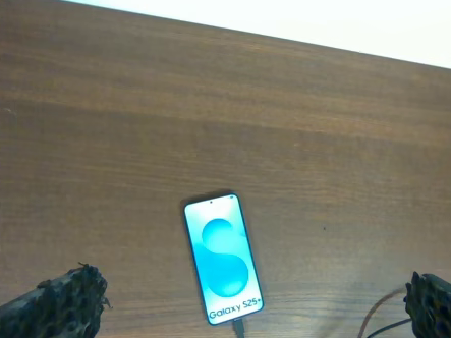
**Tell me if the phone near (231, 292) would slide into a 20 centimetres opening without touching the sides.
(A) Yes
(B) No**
(A)

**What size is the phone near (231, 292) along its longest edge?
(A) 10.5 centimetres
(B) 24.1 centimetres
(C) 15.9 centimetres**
(C)

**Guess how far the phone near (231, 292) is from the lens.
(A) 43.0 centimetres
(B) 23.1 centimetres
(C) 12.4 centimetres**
(A)

